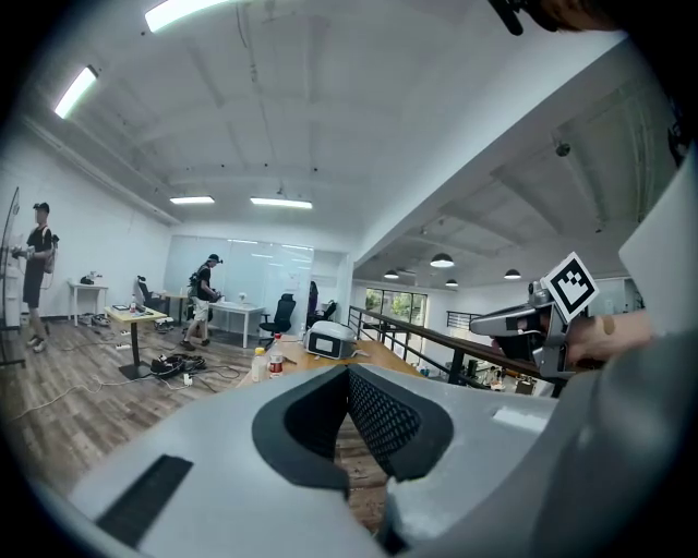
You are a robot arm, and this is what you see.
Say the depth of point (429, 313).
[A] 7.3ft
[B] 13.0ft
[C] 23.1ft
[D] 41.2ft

C

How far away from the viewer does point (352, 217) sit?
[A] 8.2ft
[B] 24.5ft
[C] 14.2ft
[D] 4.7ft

C

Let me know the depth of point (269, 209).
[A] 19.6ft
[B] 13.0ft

B

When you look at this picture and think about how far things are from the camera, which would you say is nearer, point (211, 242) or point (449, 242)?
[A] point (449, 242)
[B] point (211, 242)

B

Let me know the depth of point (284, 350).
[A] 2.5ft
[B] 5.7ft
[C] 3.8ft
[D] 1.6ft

C

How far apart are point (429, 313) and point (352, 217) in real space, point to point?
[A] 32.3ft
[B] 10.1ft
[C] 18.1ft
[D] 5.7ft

C

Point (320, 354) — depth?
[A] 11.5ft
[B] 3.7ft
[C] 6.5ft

B

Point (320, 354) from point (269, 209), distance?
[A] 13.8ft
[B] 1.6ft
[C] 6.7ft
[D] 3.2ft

A

